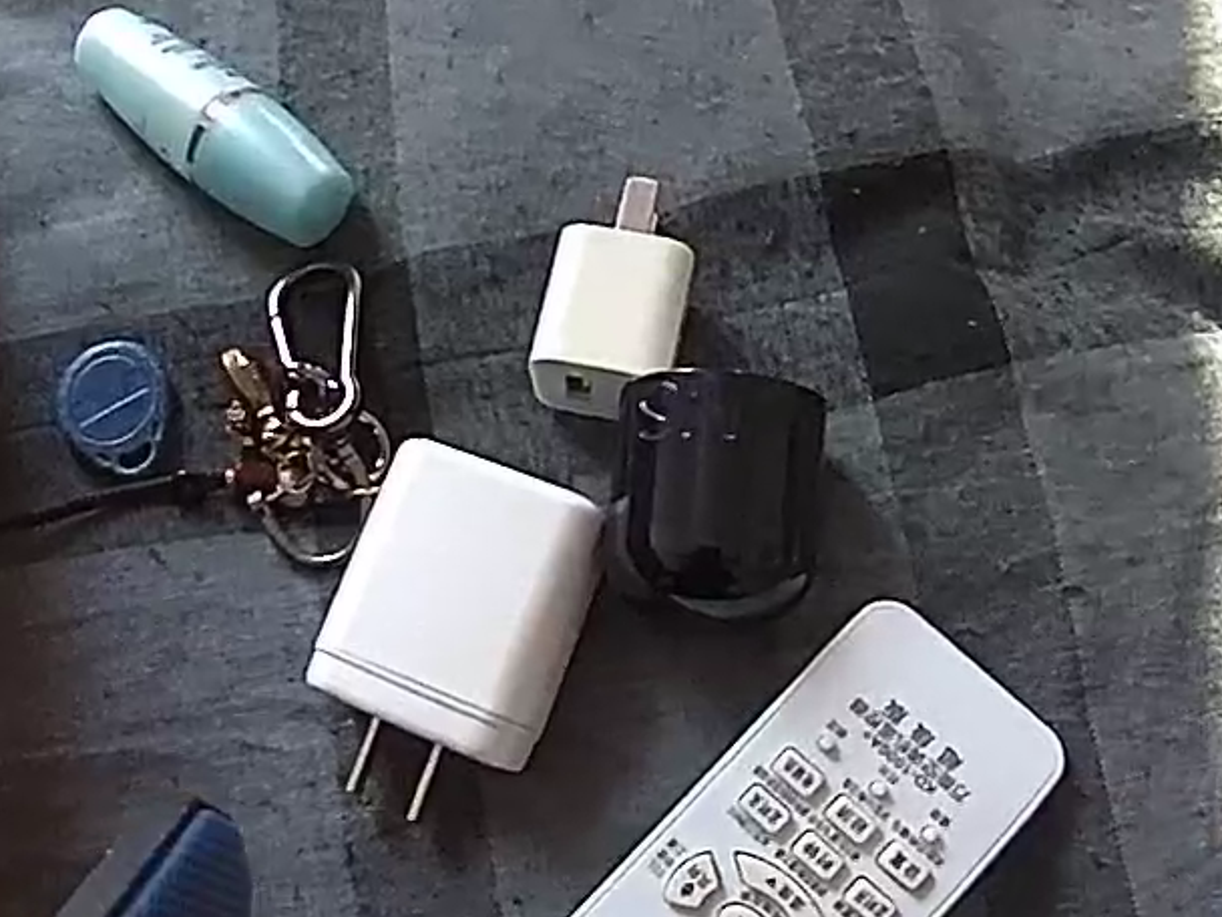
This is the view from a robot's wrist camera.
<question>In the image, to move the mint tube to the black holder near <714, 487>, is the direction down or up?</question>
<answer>down</answer>
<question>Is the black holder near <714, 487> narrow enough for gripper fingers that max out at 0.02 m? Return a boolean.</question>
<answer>False</answer>
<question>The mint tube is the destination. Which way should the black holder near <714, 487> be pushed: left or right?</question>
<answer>left</answer>
